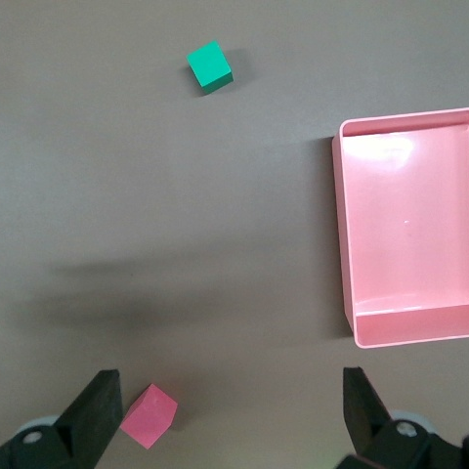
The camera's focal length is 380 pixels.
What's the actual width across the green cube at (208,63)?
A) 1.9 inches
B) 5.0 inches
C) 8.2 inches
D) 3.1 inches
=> A
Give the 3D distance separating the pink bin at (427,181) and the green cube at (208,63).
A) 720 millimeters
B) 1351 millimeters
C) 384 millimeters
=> C
